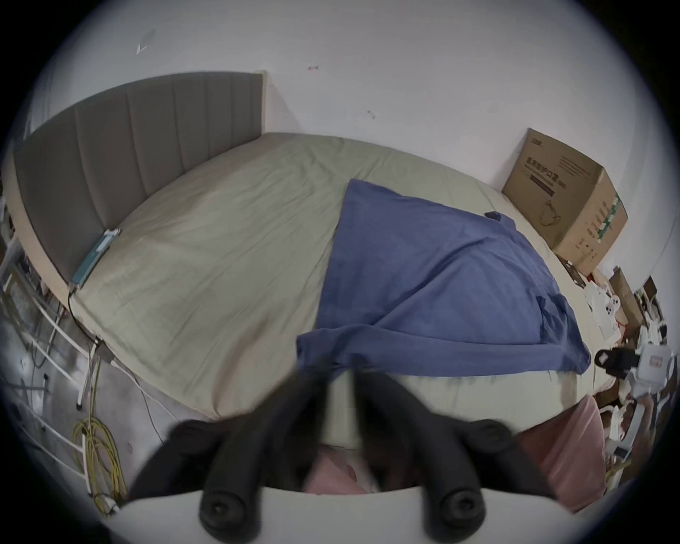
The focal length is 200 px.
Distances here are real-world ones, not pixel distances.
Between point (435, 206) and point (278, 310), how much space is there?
0.418 metres

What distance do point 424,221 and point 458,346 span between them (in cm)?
26.0

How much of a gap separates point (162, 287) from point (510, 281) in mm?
584

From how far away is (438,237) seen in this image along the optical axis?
0.345m

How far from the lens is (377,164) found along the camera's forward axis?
642 millimetres

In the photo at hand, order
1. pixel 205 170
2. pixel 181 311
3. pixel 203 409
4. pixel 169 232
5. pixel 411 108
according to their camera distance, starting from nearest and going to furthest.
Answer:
pixel 203 409, pixel 181 311, pixel 169 232, pixel 205 170, pixel 411 108

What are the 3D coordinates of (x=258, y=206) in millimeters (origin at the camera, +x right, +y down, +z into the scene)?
(-159, -128, 356)

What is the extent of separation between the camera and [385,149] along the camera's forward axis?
85.6cm

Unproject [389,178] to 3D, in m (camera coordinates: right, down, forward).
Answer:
(0.150, -0.289, 0.561)

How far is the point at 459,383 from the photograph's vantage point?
182 millimetres

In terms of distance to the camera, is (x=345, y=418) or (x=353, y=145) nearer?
(x=345, y=418)

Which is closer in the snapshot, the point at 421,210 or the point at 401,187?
the point at 421,210

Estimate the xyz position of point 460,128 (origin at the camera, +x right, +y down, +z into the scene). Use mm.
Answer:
(650, -780, 773)

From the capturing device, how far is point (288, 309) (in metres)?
0.221

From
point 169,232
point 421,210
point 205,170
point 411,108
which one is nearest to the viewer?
point 169,232

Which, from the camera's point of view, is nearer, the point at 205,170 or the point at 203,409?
the point at 203,409

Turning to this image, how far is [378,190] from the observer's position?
44.3 cm

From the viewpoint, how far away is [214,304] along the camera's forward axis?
20.6 cm

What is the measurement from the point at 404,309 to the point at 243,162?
0.616 m

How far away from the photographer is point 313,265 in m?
0.273

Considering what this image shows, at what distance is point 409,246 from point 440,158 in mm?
973

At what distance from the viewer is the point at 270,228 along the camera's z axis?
12.38 inches

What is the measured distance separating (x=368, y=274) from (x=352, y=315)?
70mm
